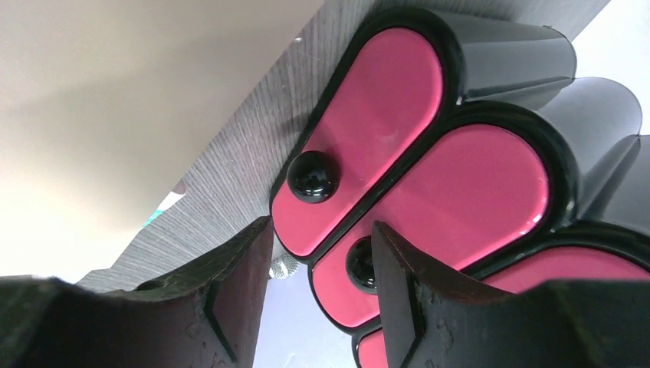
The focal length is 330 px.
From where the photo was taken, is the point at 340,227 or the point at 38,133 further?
the point at 340,227

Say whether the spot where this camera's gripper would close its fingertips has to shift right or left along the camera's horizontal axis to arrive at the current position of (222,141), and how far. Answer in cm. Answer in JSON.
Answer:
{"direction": "left", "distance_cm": 5.2}

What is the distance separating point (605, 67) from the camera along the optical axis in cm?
41.6

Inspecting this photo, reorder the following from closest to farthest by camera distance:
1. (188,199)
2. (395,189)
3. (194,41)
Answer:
(194,41)
(395,189)
(188,199)

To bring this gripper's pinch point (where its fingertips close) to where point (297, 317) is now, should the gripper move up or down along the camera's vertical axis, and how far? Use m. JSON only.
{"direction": "down", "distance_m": 0.174}

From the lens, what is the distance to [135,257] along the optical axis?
0.734 feet

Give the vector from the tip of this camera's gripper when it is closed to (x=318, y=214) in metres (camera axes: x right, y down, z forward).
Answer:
(-0.002, 0.002, 0.062)

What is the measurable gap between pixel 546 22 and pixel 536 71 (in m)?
0.180

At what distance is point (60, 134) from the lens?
0.078 meters

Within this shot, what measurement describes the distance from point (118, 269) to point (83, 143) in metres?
0.178

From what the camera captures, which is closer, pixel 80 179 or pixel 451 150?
pixel 80 179

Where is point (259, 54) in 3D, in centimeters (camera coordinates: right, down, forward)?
(-1.8, -3.4, 8.6)

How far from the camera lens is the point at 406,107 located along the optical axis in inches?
5.85

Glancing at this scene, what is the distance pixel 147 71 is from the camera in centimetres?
7.5

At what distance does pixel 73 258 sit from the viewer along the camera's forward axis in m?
0.115

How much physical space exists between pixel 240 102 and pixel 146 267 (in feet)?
0.682

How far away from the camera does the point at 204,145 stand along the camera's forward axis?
0.103 metres

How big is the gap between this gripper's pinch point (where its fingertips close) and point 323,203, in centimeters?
5.7

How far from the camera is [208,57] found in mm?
80

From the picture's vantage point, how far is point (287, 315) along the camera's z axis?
1.570 feet

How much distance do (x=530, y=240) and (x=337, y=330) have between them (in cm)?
39.9

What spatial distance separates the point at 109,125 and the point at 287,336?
45.0cm

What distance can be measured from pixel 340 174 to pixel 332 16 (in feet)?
0.262

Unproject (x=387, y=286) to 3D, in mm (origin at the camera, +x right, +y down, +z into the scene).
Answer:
(19, 31, 102)

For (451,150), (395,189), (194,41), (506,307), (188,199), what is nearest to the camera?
(506,307)

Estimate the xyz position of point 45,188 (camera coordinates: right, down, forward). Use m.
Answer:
(-0.075, 0.001, 0.087)

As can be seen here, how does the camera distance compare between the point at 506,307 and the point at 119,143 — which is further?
the point at 119,143
